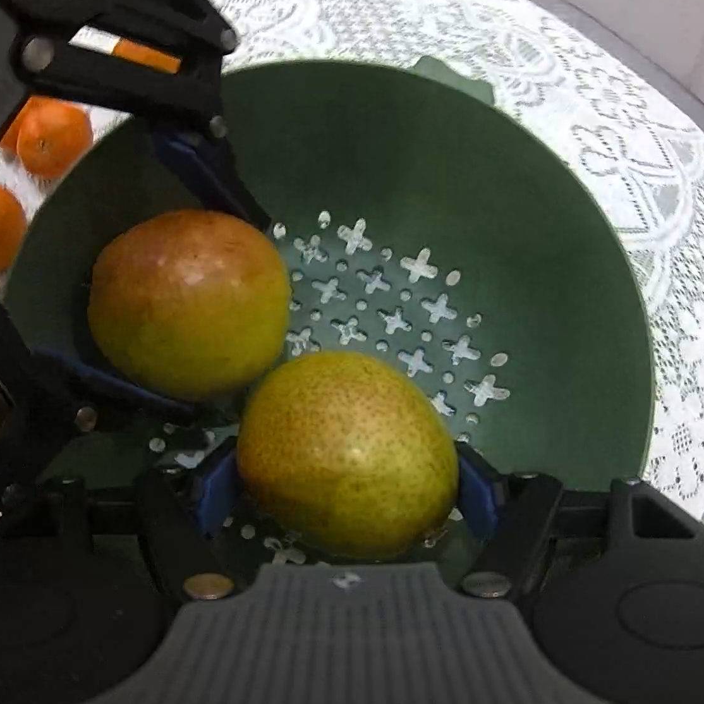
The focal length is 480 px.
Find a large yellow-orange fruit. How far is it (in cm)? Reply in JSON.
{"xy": [189, 297], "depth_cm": 12.8}
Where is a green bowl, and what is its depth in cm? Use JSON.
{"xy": [519, 326], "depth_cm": 18.3}
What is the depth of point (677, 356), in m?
0.22
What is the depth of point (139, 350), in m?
0.13
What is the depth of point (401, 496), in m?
0.11
